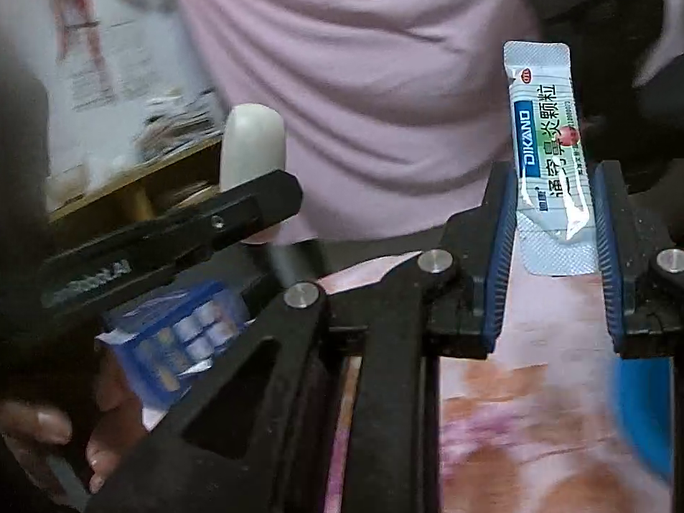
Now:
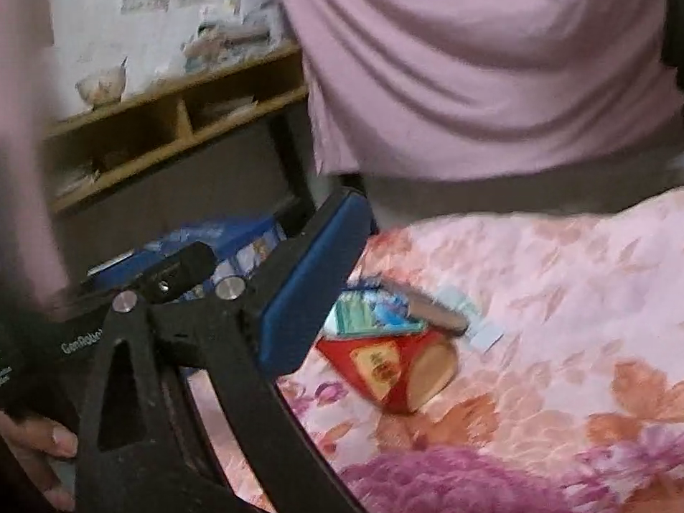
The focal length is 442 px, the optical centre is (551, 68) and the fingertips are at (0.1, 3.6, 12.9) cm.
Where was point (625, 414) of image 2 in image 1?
[469, 396]
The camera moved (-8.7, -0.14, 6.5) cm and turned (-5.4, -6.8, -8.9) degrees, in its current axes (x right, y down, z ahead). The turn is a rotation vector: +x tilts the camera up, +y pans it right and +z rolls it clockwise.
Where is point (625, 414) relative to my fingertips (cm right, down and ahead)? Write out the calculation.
Same point in image 1: (469, 396)
Lens distortion: too large to triangulate
Depth by eye ≈ 16.4 cm
Right of the camera ≈ 3.6 cm
Down from the camera ≈ 16.8 cm
Offset = (right, down, depth) - fingertips = (3.6, 16.8, 16.4) - (0.1, 3.6, 12.9) = (3.5, 13.2, 3.5) cm
Between the fingers? no
